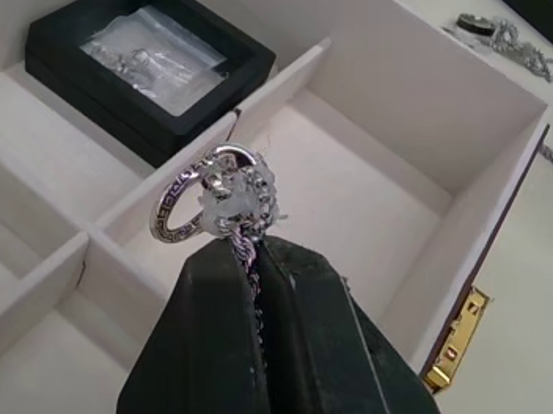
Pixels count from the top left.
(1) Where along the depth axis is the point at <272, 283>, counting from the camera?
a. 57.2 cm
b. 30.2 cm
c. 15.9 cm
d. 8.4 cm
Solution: d. 8.4 cm
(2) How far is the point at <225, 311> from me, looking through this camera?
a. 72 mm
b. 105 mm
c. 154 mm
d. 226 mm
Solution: a. 72 mm
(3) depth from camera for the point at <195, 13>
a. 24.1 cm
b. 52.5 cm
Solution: a. 24.1 cm
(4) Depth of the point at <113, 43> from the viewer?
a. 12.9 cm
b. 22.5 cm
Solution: b. 22.5 cm
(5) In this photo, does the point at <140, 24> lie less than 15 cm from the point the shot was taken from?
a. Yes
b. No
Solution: b. No
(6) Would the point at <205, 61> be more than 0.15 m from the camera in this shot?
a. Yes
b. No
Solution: a. Yes
